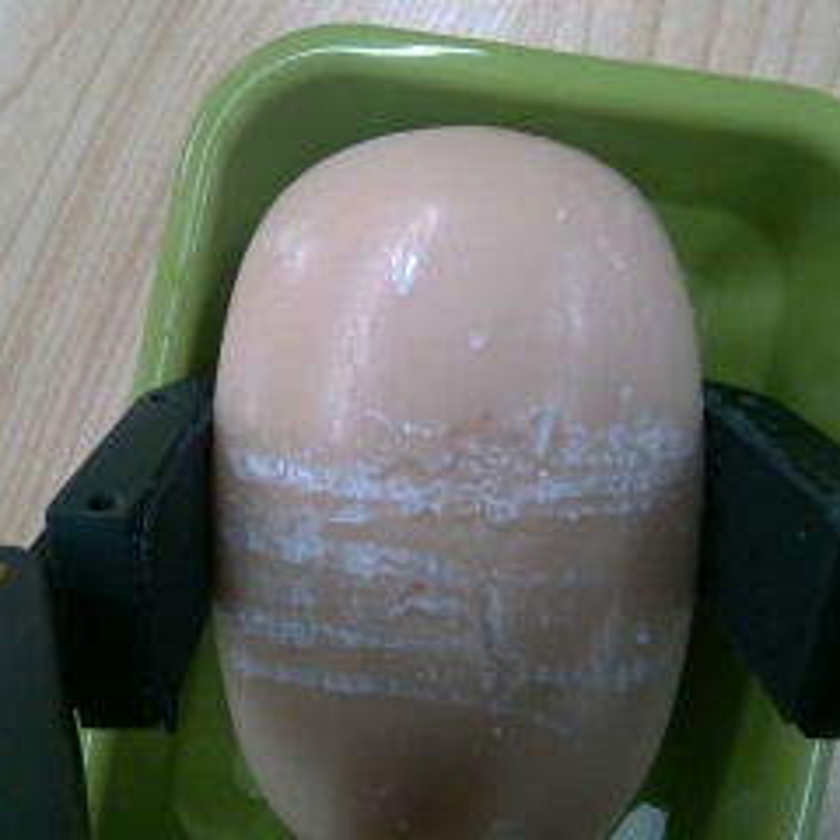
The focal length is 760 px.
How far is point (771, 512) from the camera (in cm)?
7.2
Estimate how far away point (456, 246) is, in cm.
7.1
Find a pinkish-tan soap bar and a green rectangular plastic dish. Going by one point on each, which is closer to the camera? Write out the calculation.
Pinkish-tan soap bar: pixel (460, 376), depth ≈ 6.9 cm
Green rectangular plastic dish: pixel (782, 183), depth ≈ 10.1 cm
Comparison: 6.9 < 10.1
Closer: pinkish-tan soap bar
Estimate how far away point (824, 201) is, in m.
0.098
